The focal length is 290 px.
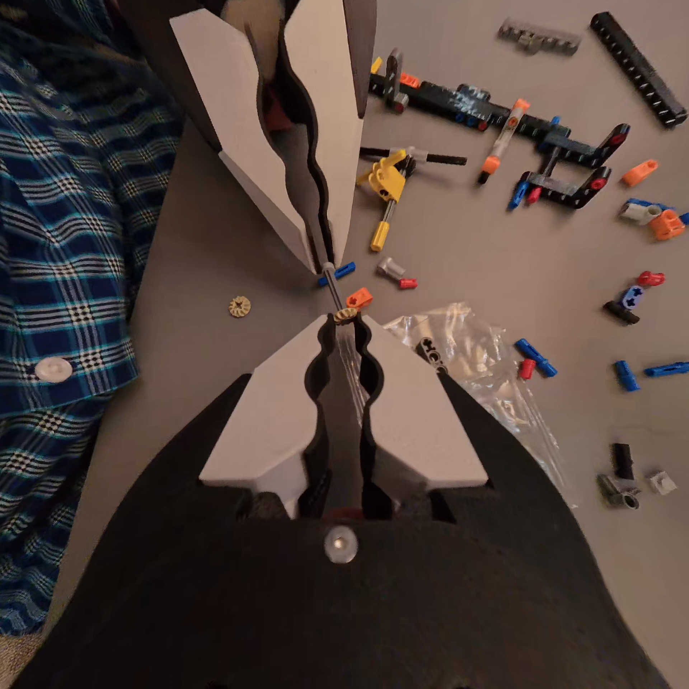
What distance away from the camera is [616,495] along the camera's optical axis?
13.2cm

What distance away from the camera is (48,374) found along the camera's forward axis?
0.112 meters

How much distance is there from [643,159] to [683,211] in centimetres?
4.1

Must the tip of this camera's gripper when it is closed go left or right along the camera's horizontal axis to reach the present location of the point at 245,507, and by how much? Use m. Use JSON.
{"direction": "left", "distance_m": 0.021}

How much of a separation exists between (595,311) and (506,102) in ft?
0.509

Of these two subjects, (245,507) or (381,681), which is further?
(245,507)

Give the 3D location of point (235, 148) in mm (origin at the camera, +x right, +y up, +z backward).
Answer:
(-44, 80, -118)

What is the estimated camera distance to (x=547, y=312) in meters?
0.162

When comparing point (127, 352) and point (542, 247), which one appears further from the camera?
point (542, 247)

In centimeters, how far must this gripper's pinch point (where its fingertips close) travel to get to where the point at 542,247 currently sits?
12.5

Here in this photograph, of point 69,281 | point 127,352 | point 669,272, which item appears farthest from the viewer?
point 669,272

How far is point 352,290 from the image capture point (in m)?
0.172

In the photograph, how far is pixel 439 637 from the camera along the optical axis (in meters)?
0.040

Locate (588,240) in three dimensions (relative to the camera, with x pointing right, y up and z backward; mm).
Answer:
(144, 61, -170)

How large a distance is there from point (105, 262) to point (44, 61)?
0.211 metres

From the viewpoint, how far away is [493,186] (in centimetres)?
18.3

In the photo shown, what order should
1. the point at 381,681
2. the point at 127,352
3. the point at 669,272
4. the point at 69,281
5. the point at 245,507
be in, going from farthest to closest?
the point at 669,272, the point at 127,352, the point at 69,281, the point at 245,507, the point at 381,681

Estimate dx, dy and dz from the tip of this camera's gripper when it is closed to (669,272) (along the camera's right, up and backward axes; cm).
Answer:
(18.2, 2.6, -1.0)

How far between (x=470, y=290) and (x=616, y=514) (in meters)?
0.127

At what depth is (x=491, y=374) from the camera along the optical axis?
154mm

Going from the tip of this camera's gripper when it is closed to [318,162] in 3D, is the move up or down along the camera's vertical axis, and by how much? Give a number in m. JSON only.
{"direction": "up", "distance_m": 0.064}

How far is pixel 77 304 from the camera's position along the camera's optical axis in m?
0.123

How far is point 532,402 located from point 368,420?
116mm

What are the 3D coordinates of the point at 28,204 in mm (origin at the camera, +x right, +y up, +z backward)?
(-134, 59, -122)

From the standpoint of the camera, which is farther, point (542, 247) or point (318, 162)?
point (542, 247)

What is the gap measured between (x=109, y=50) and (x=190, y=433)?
32.5 cm

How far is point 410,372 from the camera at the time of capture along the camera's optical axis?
0.095 m
